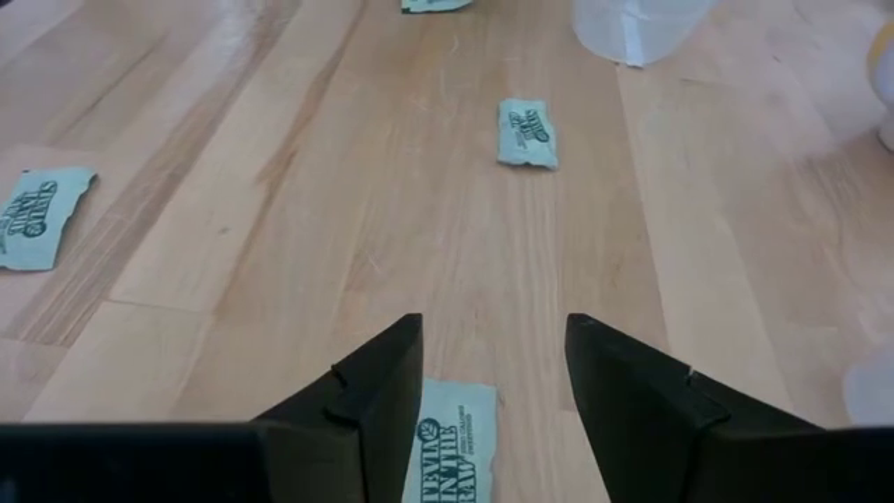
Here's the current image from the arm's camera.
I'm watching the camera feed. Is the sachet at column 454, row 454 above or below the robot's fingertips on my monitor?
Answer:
below
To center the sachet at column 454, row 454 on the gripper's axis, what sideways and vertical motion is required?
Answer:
left: 0.8 cm, down: 6.9 cm
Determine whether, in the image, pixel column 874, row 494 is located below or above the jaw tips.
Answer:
below
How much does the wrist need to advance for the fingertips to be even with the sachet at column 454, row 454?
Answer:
3.3 cm
